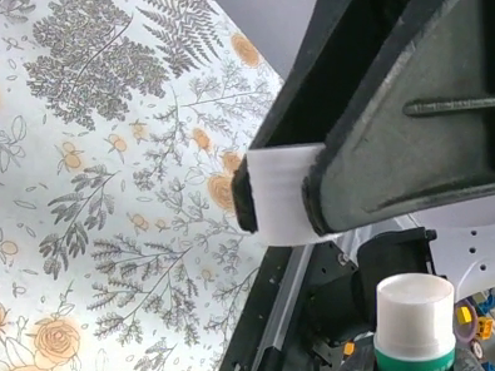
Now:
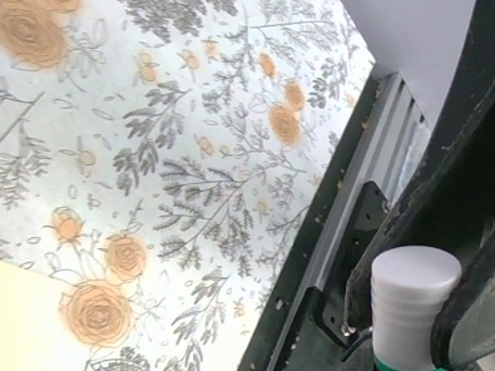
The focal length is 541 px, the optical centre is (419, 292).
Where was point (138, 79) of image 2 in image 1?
[62, 167]
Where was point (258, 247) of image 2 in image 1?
[206, 314]
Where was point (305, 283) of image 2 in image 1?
[264, 344]
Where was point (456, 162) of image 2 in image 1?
moved
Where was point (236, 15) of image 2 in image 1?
[164, 97]
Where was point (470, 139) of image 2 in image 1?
moved
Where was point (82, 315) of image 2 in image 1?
out of view
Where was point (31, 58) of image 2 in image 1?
out of view
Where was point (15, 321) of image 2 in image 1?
out of view
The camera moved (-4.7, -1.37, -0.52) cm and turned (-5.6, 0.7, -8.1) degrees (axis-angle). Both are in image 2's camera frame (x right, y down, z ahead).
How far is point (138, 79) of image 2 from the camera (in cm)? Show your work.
Same point in image 1: (62, 167)
Lens distortion: too large to triangulate
Depth by eye ≈ 37.5 cm
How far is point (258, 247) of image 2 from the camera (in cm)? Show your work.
Same point in image 1: (206, 314)
Lens distortion: small
Without the rotation = (206, 314) rotated by (5.6, -0.7, 8.1) degrees = (200, 230)
Shift in x = 200 − 258 = -58 px
Pixels from centre = 200 − 419 = -219 px
Depth = (focal length × move right − pixels from centre × move ahead) ÷ shift = (541 × (-4.7) − (-219) × (-0.52)) ÷ (-58) = (-2542.7 − 113.88) ÷ (-58) = -2656.58 ÷ (-58) = 45.8 cm
